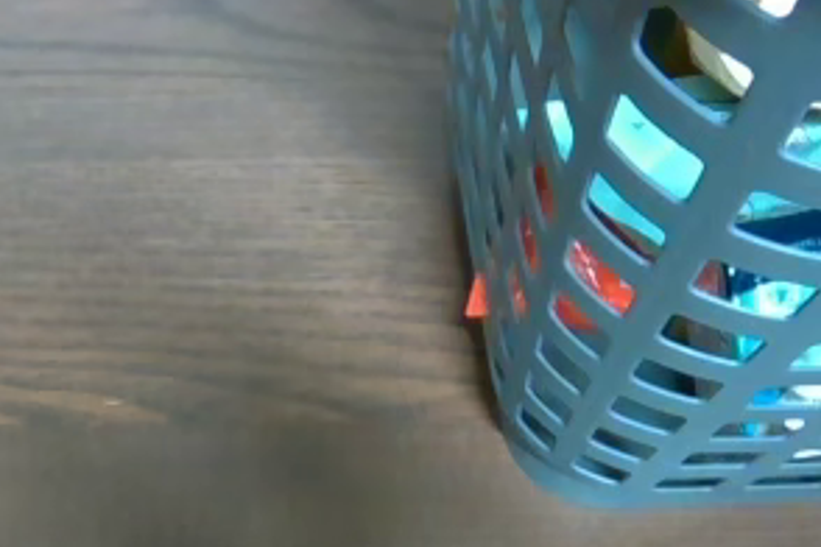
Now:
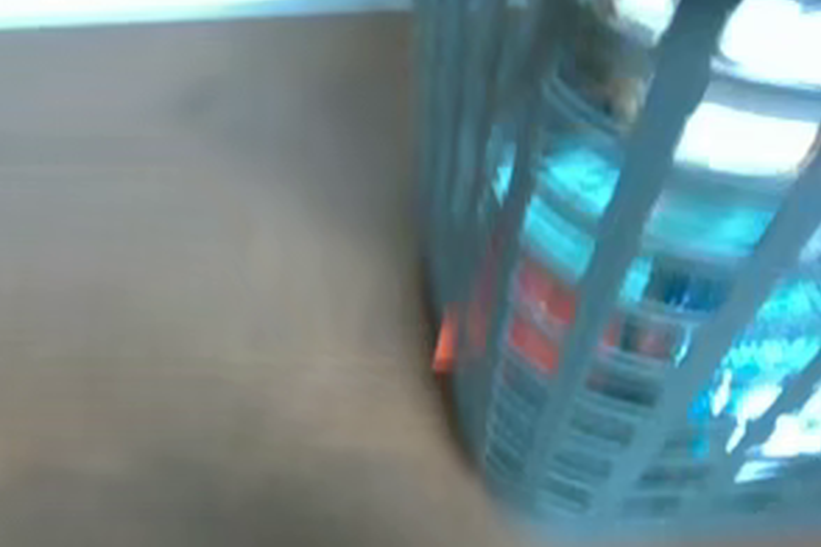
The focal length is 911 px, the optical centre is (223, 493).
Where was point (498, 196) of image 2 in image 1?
[556, 159]
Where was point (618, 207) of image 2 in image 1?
[701, 195]
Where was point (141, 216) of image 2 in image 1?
[151, 132]
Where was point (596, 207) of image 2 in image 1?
[674, 191]
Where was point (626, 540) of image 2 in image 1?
[659, 508]
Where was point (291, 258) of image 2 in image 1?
[313, 184]
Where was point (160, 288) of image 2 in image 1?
[171, 216]
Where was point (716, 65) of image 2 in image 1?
out of view
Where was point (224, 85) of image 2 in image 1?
out of view
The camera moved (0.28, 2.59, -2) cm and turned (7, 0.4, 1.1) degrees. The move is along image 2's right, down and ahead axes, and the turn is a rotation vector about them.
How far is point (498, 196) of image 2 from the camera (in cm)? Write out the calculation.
Same point in image 1: (556, 159)
Lens distortion: small
Without the rotation = (556, 159) rotated by (-7, -0.4, -1.1) degrees = (532, 275)
Parallax in y = 275 - 196 = 79 px
Pixels from centre = 275 - 493 = -218 px
Depth = (focal length × move down - pixels from centre × move ahead) / parallax = (911 × 2.59 - (-218) × (-2)) / 79 = (2359.49 - 436) / 79 = 1923.49 / 79 = 24.3 cm
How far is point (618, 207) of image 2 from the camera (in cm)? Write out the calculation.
Same point in image 1: (701, 195)
Lens distortion: small
Without the rotation = (701, 195) rotated by (-7, -0.4, -1.1) degrees = (673, 306)
Parallax in y = 306 - 207 = 99 px
Pixels from centre = 306 - 493 = -187 px
Depth = (focal length × move down - pixels from centre × move ahead) / parallax = (911 × 2.59 - (-187) × (-2)) / 99 = (2359.49 - 374) / 99 = 1985.49 / 99 = 20.1 cm
